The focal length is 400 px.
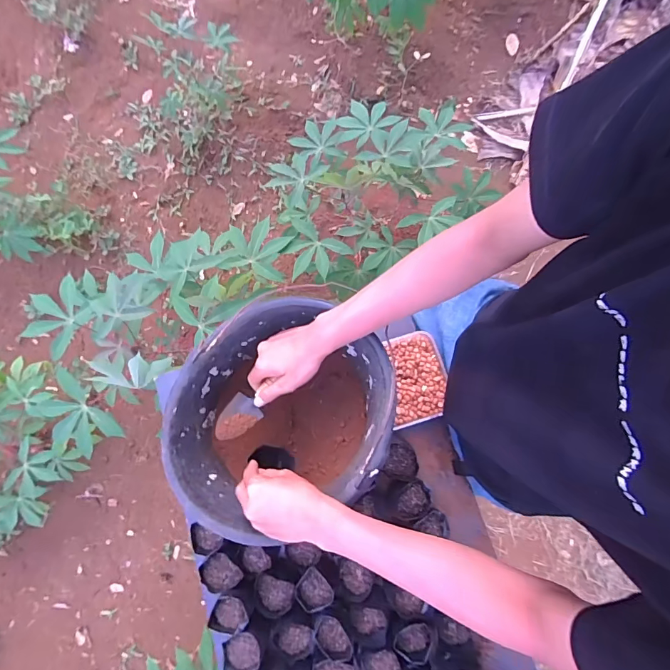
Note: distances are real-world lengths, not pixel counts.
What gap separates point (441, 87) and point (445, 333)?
4.756 feet

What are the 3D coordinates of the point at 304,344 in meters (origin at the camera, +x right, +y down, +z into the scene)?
(-0.040, 0.013, 0.531)

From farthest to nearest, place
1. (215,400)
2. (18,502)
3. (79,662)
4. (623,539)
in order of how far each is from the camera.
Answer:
1. (79,662)
2. (18,502)
3. (215,400)
4. (623,539)

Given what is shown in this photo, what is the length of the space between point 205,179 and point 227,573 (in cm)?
140.4

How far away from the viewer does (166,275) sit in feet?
3.619

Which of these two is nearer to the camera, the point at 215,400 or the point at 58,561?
the point at 215,400

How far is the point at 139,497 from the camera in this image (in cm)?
145.2

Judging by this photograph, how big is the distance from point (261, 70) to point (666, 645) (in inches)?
82.23

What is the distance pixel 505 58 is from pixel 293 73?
0.927 meters

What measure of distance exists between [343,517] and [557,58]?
2052mm

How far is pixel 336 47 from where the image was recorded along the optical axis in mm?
1730

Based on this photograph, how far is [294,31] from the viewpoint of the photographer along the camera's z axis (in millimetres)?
1802

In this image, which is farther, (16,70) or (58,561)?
(16,70)

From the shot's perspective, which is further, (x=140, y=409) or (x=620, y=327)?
(x=140, y=409)

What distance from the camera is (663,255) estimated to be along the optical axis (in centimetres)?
22.5

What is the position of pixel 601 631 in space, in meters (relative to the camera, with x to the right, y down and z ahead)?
(0.195, 0.216, 0.294)

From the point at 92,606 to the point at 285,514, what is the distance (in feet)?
4.713

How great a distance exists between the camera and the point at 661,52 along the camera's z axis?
22.8 cm

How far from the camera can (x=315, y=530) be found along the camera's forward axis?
1.485 ft

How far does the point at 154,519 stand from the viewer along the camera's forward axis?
1452 mm

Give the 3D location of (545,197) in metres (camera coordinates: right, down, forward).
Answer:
(0.174, -0.113, 0.333)

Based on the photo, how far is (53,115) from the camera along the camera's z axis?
5.463 ft

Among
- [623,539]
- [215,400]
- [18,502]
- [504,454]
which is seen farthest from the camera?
[18,502]
